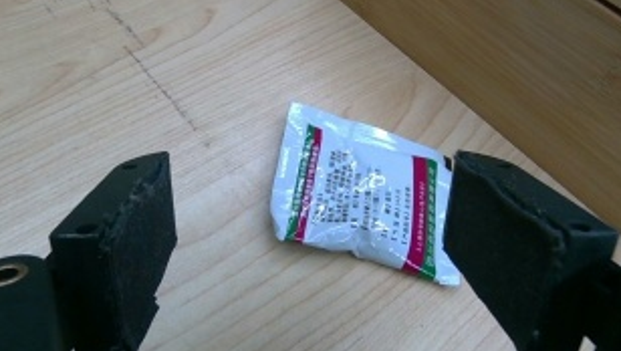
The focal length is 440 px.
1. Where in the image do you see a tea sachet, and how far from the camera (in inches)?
x=359, y=202, 7.1 in
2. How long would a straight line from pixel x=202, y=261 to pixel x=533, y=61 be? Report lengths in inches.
6.6 in
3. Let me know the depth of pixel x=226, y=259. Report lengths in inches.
6.6 in
